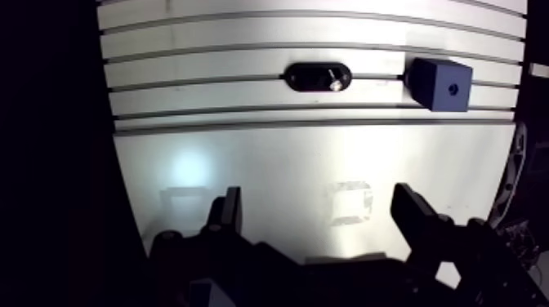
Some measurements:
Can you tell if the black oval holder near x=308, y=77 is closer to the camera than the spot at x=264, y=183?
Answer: yes
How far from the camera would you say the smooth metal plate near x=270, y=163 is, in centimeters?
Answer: about 53.0 cm
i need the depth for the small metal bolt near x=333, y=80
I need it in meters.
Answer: about 0.464 m
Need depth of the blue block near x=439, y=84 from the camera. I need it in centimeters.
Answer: about 41.2 cm
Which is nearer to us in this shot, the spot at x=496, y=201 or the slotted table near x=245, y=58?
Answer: the slotted table near x=245, y=58
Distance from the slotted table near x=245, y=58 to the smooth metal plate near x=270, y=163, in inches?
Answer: about 7.1 in
